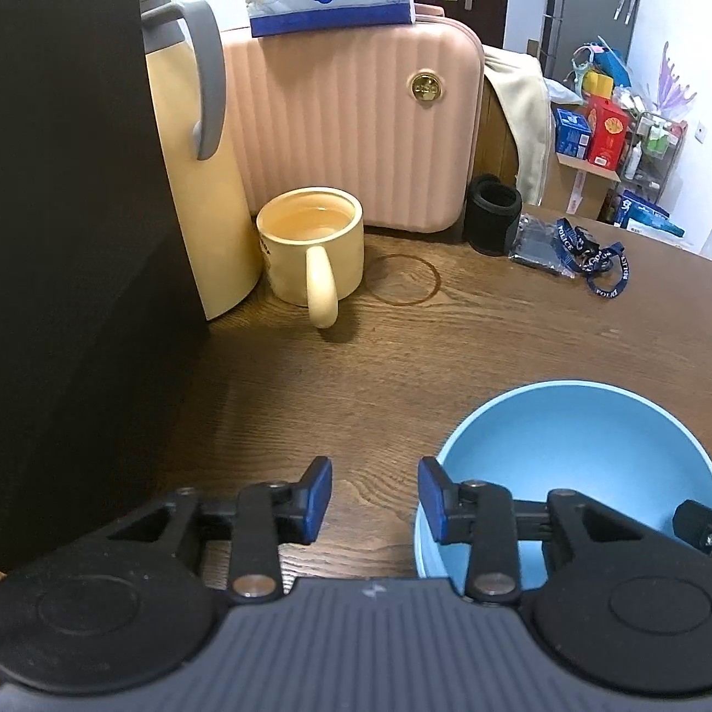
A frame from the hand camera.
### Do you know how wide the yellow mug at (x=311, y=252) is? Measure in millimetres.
Approx. 91 millimetres.

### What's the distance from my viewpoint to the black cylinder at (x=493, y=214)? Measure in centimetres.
Approx. 38.6 centimetres.

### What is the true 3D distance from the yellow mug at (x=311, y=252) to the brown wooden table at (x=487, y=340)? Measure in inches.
Approx. 6.7 inches.

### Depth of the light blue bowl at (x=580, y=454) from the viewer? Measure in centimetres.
Approx. 19.8 centimetres.

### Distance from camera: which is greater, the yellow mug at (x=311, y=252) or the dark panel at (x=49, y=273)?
The yellow mug.

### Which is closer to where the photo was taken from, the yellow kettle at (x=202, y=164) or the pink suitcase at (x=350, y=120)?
The yellow kettle.

